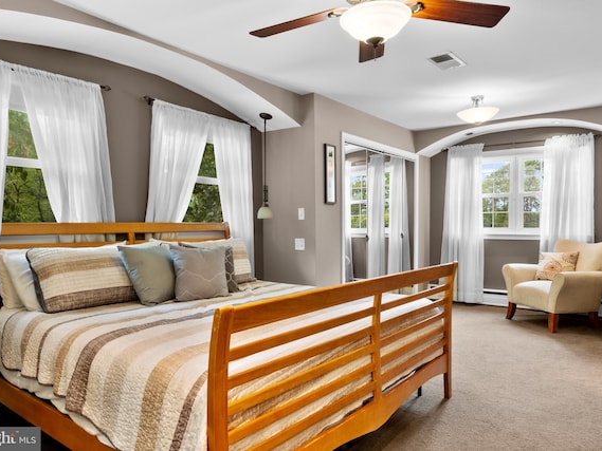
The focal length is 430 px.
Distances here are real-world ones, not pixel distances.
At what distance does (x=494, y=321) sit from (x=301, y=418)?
4.06 m

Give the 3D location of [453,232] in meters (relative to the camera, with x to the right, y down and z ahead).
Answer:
(2.17, 0.11, 6.05)

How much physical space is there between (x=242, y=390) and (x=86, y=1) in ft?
7.54

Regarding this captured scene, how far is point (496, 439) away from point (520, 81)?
3.08 m

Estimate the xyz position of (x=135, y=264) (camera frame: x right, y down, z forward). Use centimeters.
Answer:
(-103, 24, 267)

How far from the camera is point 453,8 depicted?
182 centimetres

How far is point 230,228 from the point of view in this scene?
160 inches

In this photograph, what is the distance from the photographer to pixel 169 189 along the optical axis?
3583 millimetres

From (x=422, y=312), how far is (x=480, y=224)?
3.86m

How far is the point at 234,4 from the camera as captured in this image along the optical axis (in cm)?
247

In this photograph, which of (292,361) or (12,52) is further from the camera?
(12,52)

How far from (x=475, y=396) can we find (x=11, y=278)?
297 centimetres

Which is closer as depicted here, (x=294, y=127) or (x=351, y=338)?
(x=351, y=338)

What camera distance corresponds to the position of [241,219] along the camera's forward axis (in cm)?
415

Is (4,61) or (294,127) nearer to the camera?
(4,61)

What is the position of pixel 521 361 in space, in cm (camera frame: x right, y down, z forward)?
(184, 114, 355)

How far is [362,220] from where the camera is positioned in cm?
554

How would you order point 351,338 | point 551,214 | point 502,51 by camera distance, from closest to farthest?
point 351,338, point 502,51, point 551,214

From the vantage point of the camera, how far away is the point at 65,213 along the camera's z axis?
2.94 m

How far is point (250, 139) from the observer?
170 inches

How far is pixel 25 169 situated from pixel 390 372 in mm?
2705

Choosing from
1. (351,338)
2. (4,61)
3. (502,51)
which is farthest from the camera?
(502,51)

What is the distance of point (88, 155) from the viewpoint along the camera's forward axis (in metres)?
3.04
